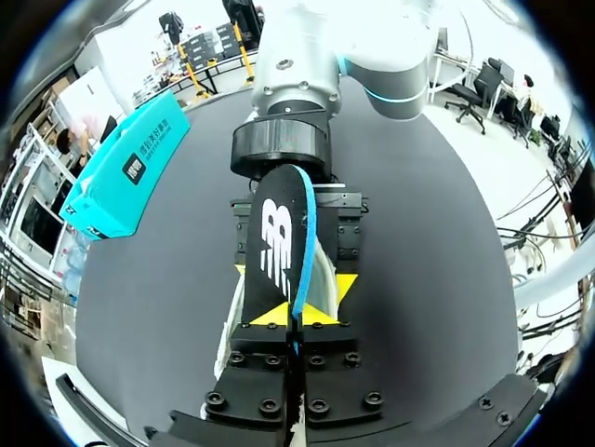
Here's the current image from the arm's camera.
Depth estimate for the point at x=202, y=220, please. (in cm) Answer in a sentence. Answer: The camera sees the point at x=202, y=220 at a depth of 29.7cm.
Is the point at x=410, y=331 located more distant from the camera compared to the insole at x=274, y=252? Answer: Yes
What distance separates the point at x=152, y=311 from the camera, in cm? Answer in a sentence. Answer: From the lens, the point at x=152, y=311 is about 22.8cm away.
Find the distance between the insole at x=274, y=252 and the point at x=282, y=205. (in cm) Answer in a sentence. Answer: Measured in 3D, the distance from the insole at x=274, y=252 to the point at x=282, y=205 is 2.9cm.
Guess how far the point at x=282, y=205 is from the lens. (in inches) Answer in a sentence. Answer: In camera coordinates, the point at x=282, y=205 has a depth of 4.7in.
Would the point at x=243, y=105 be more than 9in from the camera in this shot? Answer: Yes
